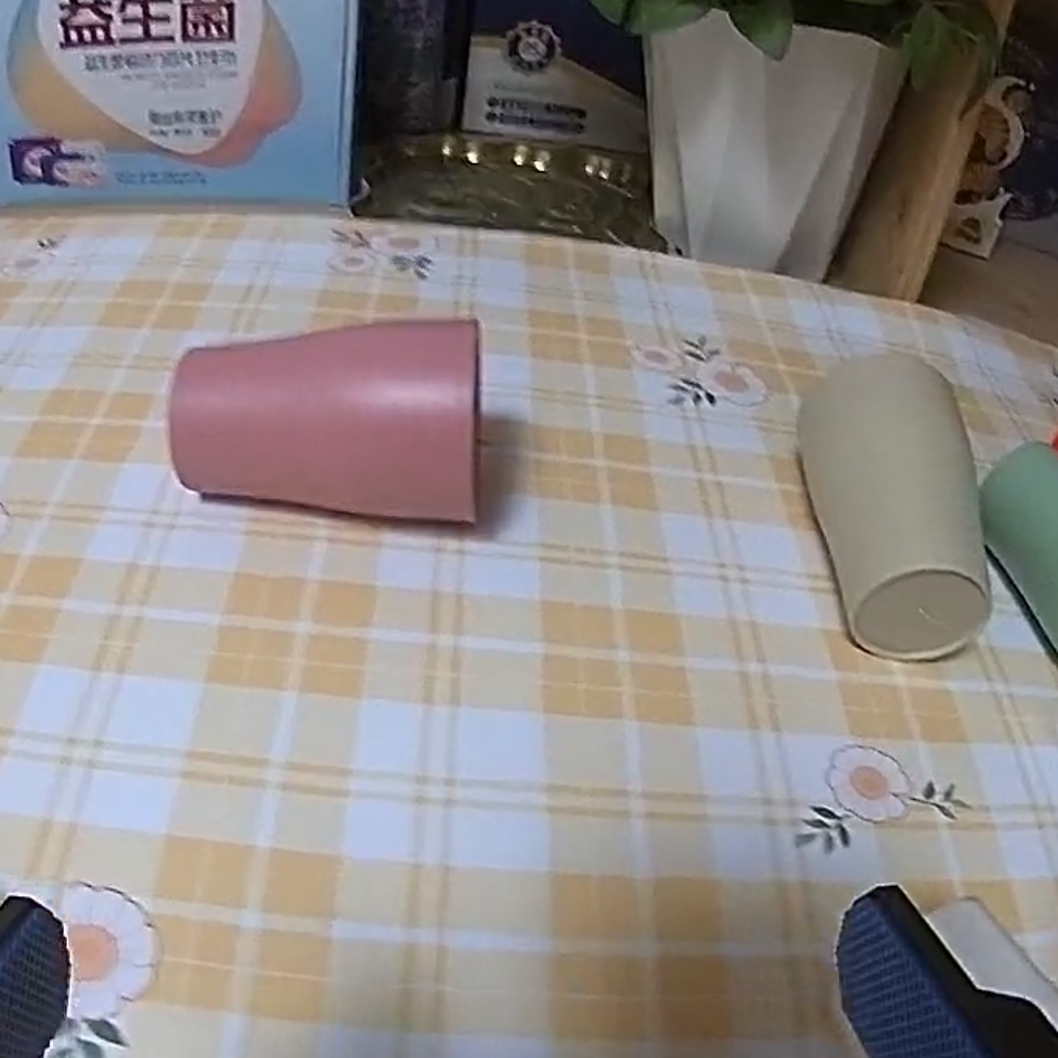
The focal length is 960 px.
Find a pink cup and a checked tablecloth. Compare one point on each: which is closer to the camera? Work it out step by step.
Pink cup: pixel (331, 424), depth ≈ 30.3 cm
Checked tablecloth: pixel (300, 774), depth ≈ 26.9 cm
Comparison: 26.9 < 30.3
Closer: checked tablecloth
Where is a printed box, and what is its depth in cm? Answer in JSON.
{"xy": [168, 44], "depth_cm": 51.1}
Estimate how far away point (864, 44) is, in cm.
41.1
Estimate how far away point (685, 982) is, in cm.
23.5
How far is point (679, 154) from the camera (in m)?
0.524
